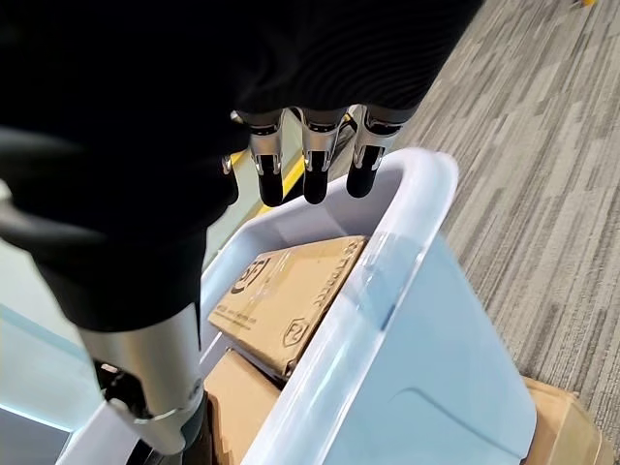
- Please give distance of point (243, 312) from point (452, 404). Answer in centimetres.
- ~21.0 centimetres
- Which of the two, point (230, 253) or point (148, 398), is further from the camera?
- point (230, 253)
- how much further back is point (243, 312) compared to point (449, 289)
Answer in centimetres.
- ~10.9 centimetres
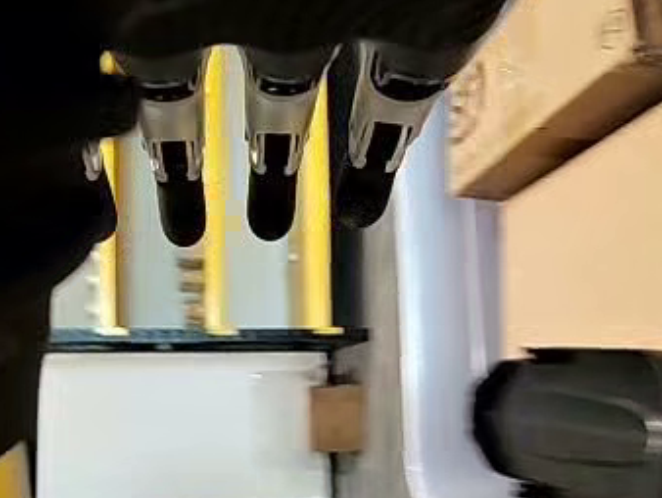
- Please give distance of point (49, 257) from point (382, 193). Answer in centimetres.
- ~11.5 centimetres
- Which of the two, point (608, 173) or point (382, 193), is further from the camera?
- point (608, 173)
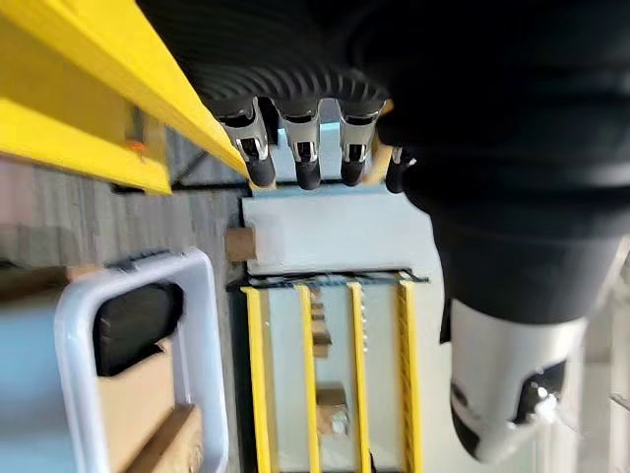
- Please give distance of point (104, 201) from point (220, 113). Answer in centimetres.
- ~95.2 centimetres
- Which of the two, point (508, 264) or point (77, 211), is further from the camera?
- point (77, 211)
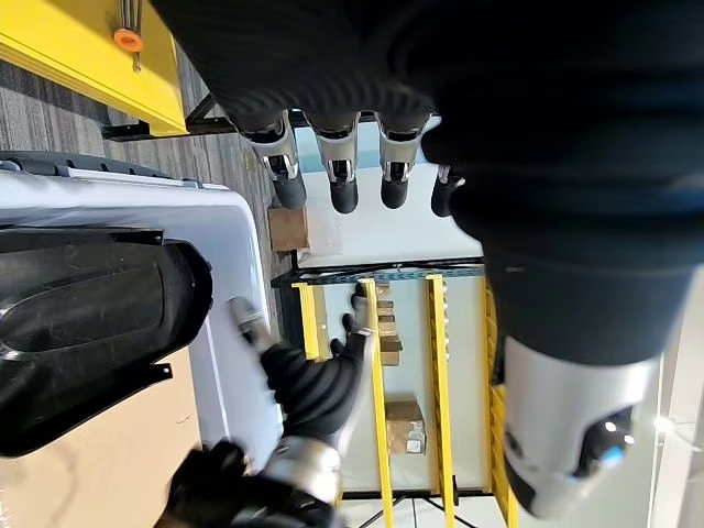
- Please give distance of point (47, 309) from point (74, 498). Answer in centimetres.
- ~14.5 centimetres
- Which of the two, point (74, 498) or point (44, 326), is further from the camera?
- point (74, 498)
